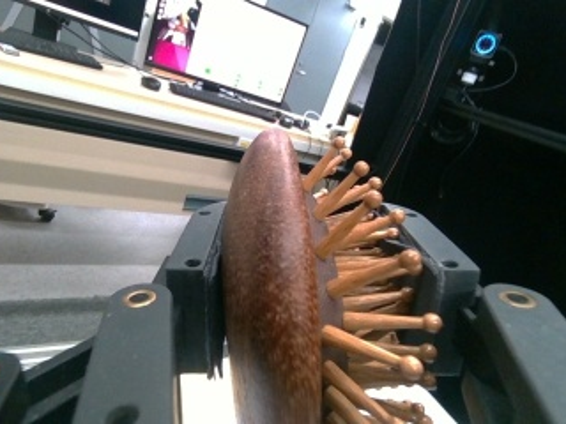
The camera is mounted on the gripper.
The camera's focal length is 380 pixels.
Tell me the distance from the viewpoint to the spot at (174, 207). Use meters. Approx. 1.44m
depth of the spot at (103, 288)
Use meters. Approx. 1.40m
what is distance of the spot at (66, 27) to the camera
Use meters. Approx. 1.39m
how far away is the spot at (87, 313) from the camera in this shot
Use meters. Approx. 1.26m
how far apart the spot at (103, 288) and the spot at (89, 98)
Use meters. Approx. 0.72m
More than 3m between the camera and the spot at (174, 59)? No
